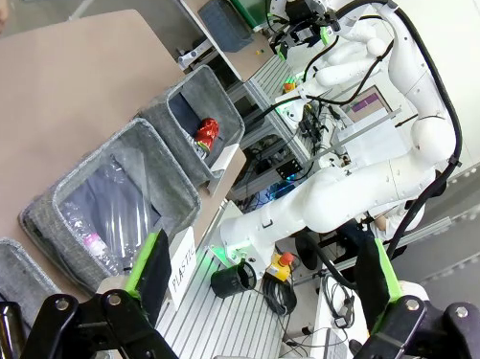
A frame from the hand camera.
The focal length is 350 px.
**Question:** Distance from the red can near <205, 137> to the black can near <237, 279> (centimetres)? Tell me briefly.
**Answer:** approx 38.4 centimeters

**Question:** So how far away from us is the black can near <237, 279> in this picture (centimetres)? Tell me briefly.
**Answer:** About 89.3 centimeters from the camera.

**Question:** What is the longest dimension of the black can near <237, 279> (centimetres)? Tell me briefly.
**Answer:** around 12.5 centimeters

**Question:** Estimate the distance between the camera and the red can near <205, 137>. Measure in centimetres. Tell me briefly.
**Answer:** It's 86.2 centimeters away.

